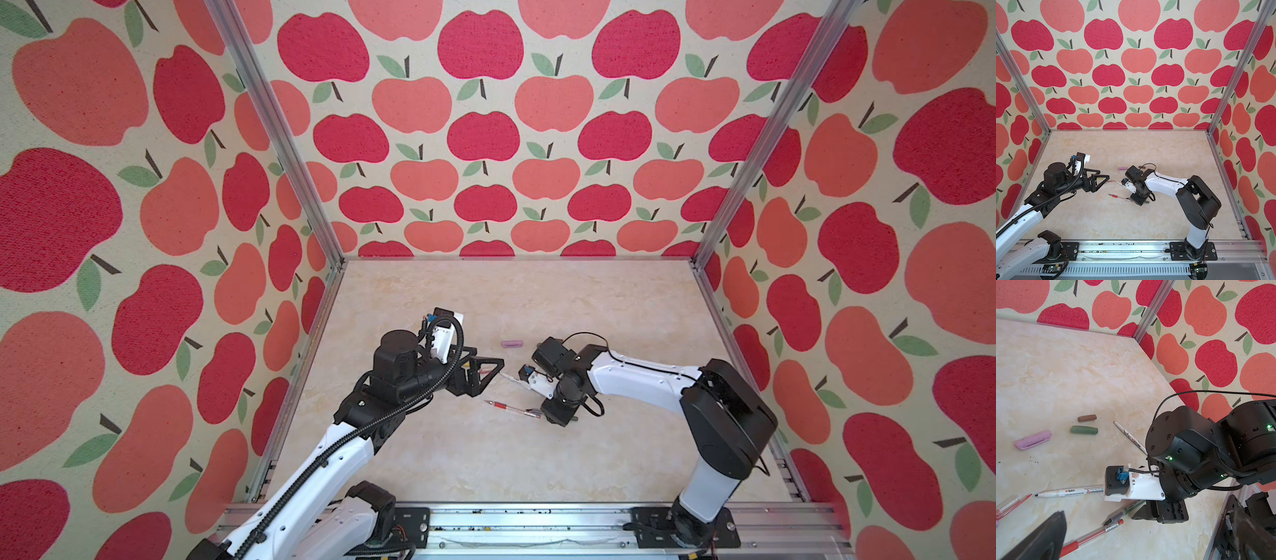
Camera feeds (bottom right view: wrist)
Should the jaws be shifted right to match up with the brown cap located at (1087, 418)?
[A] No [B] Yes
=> A
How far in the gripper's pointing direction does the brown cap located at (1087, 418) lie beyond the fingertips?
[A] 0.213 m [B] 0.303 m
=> B
